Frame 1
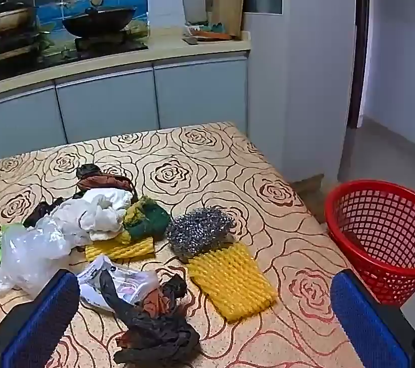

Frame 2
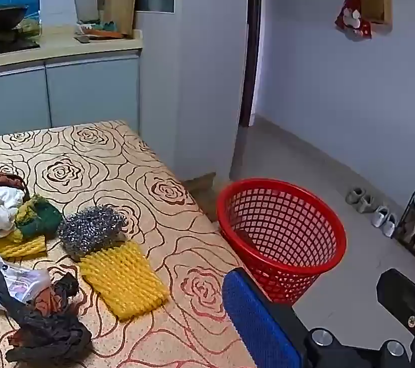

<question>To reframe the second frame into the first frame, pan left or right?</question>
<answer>left</answer>
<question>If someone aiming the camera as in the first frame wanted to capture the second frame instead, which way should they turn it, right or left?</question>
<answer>right</answer>
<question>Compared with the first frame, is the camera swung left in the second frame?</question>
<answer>no</answer>
